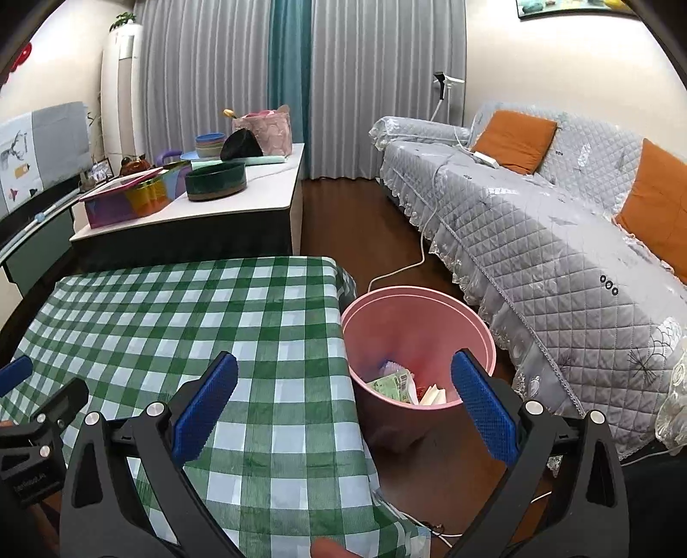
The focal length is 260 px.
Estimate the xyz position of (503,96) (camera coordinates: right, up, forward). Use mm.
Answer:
(1146, 1319, 1267)

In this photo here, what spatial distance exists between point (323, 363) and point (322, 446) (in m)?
0.101

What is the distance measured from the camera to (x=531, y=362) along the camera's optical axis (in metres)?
0.468

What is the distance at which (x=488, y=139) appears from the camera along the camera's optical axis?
1.208m

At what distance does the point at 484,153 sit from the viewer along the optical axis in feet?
3.968

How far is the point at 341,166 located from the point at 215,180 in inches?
74.79

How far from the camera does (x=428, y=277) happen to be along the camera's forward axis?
1.015 metres

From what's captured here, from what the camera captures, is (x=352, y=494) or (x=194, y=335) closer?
(x=352, y=494)

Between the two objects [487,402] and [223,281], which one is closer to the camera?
[487,402]

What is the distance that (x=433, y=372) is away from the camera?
0.508 m

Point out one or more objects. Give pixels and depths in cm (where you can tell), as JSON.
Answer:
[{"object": "pink waste bin", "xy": [419, 344], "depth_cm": 51.1}, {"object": "grey quilted sofa", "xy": [537, 223], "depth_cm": 46.3}, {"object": "white cable", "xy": [399, 268]}, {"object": "green wrapper", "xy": [389, 384], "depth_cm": 44.3}, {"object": "green-checked table", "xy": [193, 326], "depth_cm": 33.1}]

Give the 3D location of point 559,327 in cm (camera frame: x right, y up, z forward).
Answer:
(44.0, -9.3, 39.8)

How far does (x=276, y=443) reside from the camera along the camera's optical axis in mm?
211

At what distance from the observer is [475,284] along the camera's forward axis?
719 mm

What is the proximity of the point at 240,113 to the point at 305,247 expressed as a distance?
4.960 feet

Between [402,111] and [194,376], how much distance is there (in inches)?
93.92

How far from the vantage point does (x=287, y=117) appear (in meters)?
0.865

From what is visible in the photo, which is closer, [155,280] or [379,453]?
[155,280]
